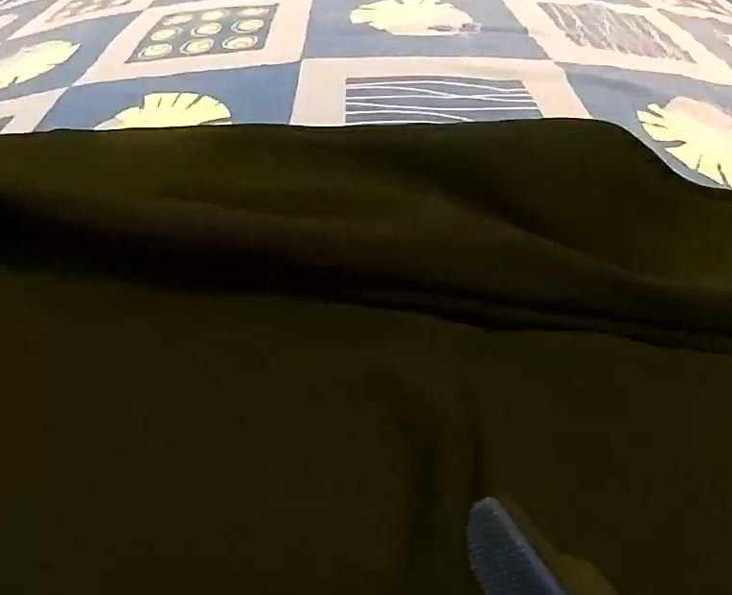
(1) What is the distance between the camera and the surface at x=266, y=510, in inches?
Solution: 7.4 inches
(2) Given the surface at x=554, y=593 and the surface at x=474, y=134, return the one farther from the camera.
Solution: the surface at x=474, y=134
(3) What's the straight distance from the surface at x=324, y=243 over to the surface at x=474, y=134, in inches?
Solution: 4.7 inches
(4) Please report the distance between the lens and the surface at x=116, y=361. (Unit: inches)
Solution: 9.2 inches
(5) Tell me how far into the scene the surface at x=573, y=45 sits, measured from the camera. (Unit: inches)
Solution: 20.3 inches
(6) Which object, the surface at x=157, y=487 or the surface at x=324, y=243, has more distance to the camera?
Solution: the surface at x=324, y=243
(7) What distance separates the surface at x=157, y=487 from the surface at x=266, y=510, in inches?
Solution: 1.6 inches
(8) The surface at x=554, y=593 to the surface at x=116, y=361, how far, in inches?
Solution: 8.1 inches
